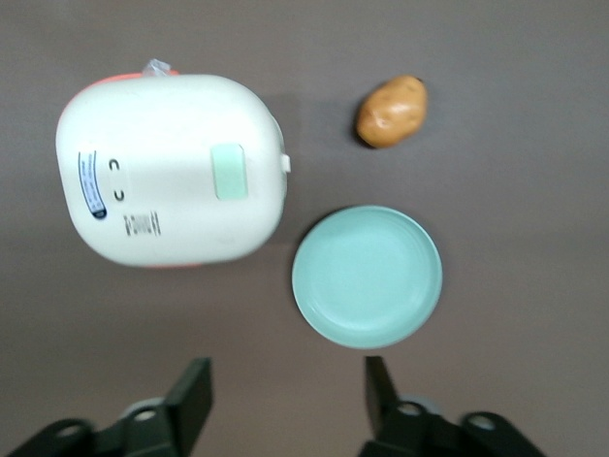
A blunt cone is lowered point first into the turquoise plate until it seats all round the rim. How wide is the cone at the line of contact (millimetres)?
187
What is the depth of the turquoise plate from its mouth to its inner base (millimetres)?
15
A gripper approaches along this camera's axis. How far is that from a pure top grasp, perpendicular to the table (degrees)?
11
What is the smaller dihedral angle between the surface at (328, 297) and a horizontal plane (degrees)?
4
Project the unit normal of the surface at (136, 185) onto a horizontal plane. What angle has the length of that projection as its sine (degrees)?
2
